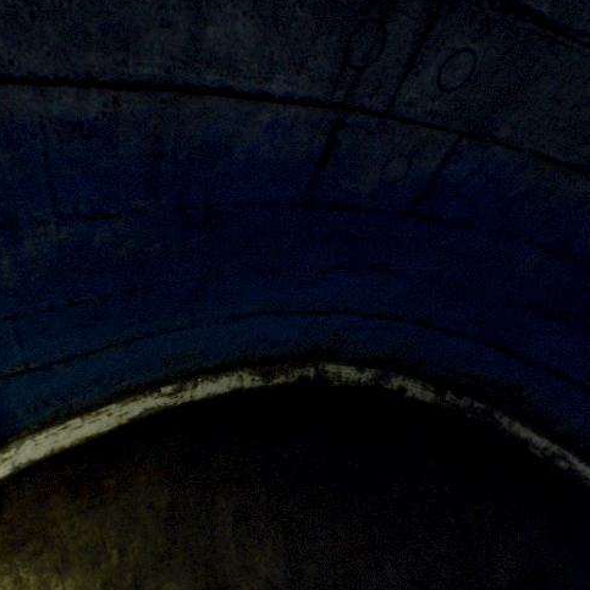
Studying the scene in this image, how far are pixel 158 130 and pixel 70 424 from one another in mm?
1412

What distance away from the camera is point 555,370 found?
2363 mm

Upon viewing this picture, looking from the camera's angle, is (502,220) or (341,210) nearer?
(341,210)

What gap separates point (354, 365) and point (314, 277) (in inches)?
36.6

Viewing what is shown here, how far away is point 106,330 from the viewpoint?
1411 mm

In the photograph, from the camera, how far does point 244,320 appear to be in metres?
1.86

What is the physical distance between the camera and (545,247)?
1860 mm

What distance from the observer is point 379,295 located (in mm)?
2031

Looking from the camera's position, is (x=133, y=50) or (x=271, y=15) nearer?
(x=133, y=50)

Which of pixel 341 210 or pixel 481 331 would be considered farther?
pixel 481 331

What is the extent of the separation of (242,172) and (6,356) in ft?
3.17

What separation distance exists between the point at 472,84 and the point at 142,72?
98cm

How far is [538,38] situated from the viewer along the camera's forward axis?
1.24 meters

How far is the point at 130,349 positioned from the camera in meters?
1.59

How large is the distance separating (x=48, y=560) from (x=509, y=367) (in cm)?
258

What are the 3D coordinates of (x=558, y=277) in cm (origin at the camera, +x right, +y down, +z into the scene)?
(125, -7, 198)

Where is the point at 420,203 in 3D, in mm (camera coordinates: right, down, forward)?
(492, -355, 1626)

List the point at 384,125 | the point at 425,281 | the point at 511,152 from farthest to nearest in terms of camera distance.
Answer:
1. the point at 425,281
2. the point at 511,152
3. the point at 384,125

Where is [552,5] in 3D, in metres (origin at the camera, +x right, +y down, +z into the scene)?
(0.69, -0.78, 1.18)

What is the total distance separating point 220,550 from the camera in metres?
1.67

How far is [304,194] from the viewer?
1399mm

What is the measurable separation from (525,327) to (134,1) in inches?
89.1

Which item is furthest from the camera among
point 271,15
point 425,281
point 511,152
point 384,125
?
point 425,281
